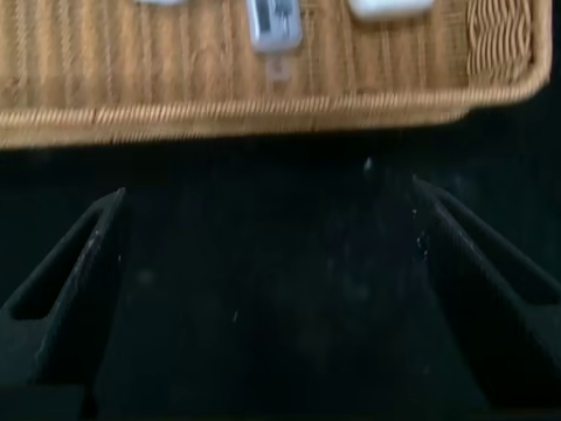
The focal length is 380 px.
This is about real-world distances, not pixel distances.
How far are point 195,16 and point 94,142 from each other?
0.117m

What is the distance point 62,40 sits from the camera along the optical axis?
0.248 meters

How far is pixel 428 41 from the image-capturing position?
11.88 inches

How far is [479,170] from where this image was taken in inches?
12.55

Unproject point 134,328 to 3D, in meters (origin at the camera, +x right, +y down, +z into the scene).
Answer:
(-0.105, 0.085, 0.263)

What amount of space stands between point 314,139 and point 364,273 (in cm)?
10.9

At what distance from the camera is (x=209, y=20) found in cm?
26.9

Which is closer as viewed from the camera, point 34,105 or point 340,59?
point 34,105

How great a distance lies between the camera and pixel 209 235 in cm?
27.6

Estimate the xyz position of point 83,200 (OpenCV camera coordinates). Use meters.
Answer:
(-0.142, -0.007, 0.258)

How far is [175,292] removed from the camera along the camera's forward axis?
0.270 meters

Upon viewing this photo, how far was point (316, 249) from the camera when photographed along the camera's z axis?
29.2cm

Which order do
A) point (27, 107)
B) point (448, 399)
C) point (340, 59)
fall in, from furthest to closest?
1. point (448, 399)
2. point (340, 59)
3. point (27, 107)

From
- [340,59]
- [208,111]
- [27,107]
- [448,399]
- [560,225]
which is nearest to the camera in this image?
[208,111]

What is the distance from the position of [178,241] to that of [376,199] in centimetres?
15.5

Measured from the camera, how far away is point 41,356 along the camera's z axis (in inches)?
2.47

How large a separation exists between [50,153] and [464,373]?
1.173ft

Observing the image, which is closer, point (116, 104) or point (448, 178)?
point (116, 104)

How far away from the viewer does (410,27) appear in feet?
0.982

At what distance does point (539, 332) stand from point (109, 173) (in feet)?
0.850

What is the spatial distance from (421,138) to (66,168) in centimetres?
27.0

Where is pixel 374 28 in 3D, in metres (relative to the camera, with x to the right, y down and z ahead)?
(0.070, -0.138, 0.294)

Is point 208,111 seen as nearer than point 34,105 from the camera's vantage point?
Yes
